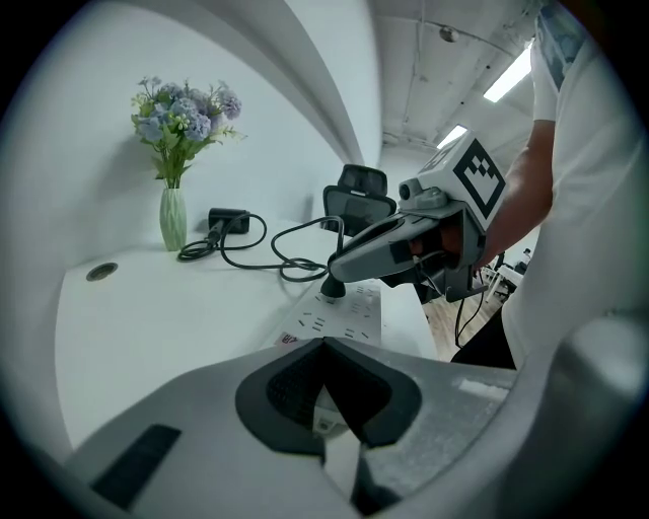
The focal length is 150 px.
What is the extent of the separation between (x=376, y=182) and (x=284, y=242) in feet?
2.729

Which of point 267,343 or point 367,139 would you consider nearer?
point 267,343

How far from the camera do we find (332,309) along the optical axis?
160 millimetres

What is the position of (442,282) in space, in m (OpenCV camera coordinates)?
(0.126, 0.025, 0.139)

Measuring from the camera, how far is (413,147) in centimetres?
355.4

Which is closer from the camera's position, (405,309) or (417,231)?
(417,231)

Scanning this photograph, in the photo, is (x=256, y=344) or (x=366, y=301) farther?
(x=366, y=301)

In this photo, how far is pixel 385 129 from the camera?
10.671 feet

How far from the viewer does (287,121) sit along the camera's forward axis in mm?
579

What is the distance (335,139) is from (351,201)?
0.666 m

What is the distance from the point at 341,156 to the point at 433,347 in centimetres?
173.3

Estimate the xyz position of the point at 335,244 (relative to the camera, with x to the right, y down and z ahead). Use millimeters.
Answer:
(36, -48, 522)

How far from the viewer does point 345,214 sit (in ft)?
3.672

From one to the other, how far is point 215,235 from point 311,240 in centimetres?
29.2

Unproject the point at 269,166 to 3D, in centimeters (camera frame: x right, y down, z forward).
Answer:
(-24.6, -41.0, 60.0)

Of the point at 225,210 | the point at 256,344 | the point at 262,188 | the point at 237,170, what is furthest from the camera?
the point at 262,188

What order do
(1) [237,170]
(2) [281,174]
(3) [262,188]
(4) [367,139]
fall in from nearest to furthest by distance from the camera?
(1) [237,170] < (3) [262,188] < (2) [281,174] < (4) [367,139]

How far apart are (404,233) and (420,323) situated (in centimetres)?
17.4

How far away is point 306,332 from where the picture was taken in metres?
0.125

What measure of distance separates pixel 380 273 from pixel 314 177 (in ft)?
3.654

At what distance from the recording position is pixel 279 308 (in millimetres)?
190

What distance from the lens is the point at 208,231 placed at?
40.2 cm

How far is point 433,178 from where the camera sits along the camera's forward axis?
0.116 m
